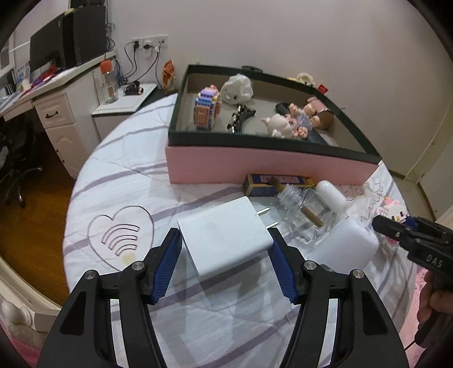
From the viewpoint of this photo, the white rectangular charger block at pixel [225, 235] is 0.100m away.
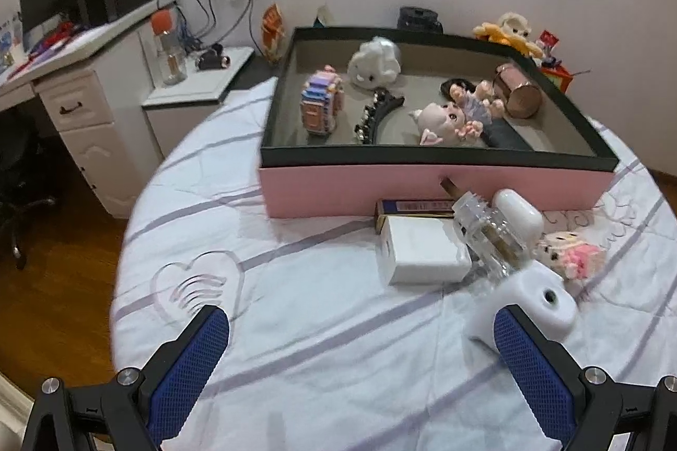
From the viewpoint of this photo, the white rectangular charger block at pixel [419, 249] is 0.185m away.
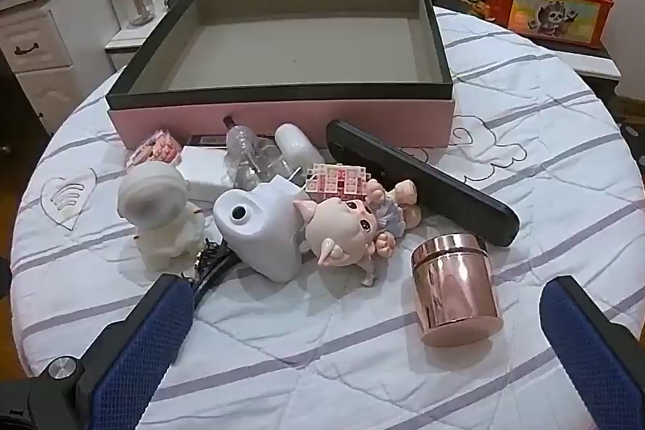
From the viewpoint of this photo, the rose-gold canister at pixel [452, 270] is 0.210m away.
